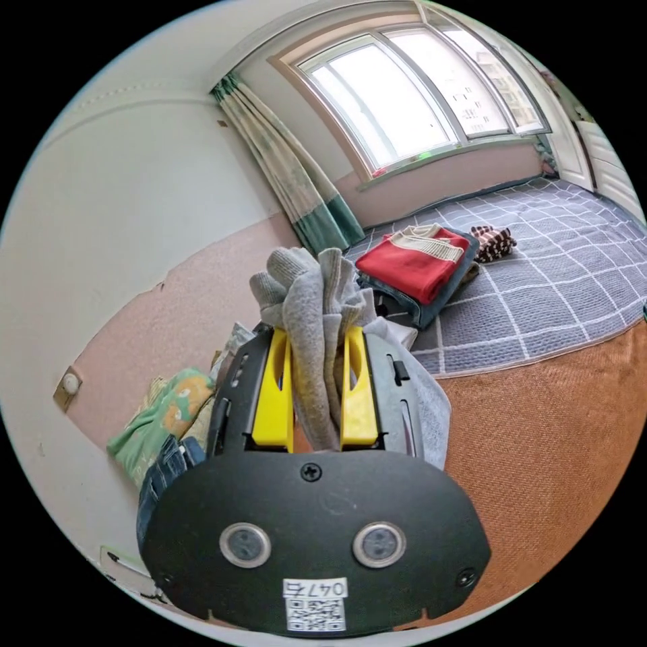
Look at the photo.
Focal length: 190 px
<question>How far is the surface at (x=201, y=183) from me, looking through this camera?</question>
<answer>891 mm</answer>
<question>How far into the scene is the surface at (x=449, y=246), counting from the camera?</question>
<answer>368 mm</answer>
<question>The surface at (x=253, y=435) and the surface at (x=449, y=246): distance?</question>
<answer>505 mm</answer>
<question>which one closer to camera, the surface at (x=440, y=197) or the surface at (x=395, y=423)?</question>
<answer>the surface at (x=395, y=423)</answer>
